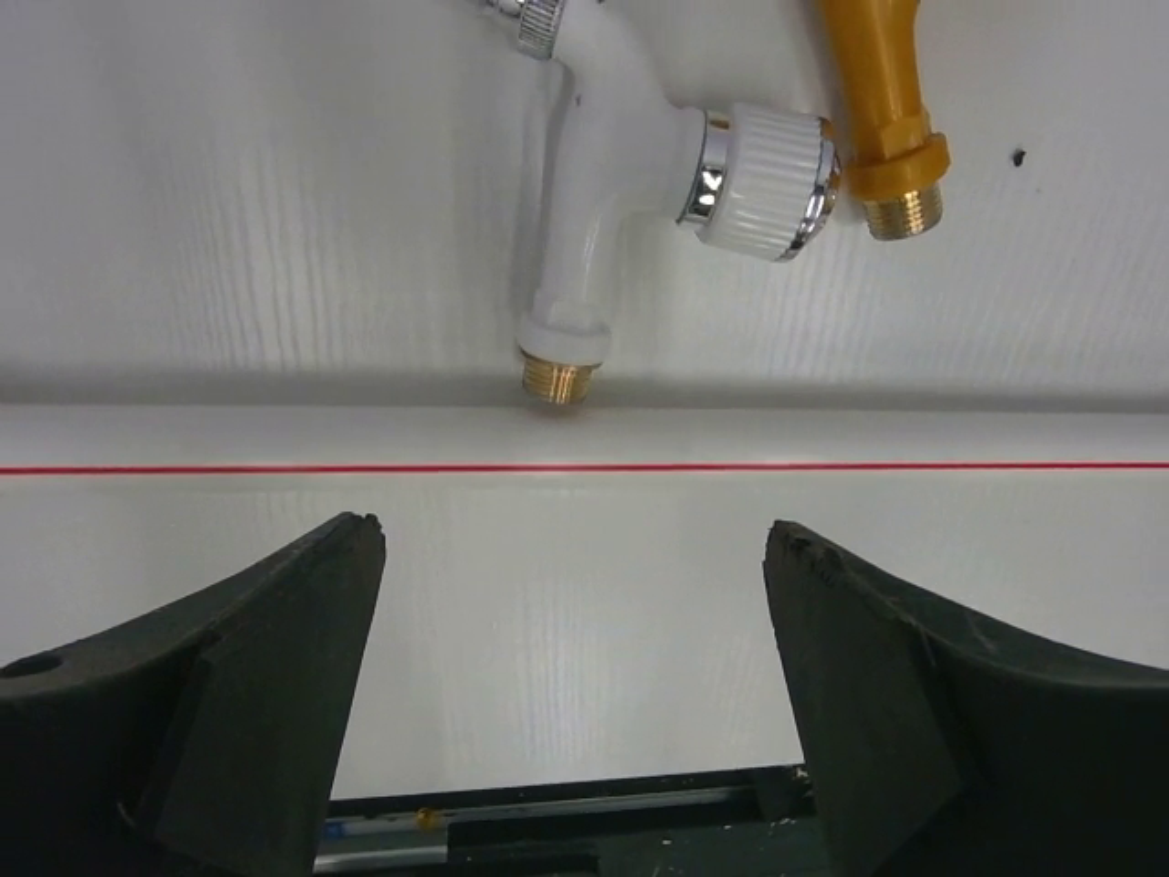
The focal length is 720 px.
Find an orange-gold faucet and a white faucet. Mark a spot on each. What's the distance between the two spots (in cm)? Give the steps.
Orange-gold faucet: pixel (895, 172), depth ~ 19.1 cm
White faucet: pixel (749, 174), depth ~ 17.9 cm
Gap in the image plane ~ 4.2 cm
Depth gap = 19.1 - 17.9 = 1.2 cm
Distance = sqrt(gap in the image plane**2 + depth gap**2) = sqrt(4.2**2 + 1.2**2) = 4.4 cm
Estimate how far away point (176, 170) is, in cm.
19.0
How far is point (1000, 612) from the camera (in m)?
0.301
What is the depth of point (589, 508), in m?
0.252
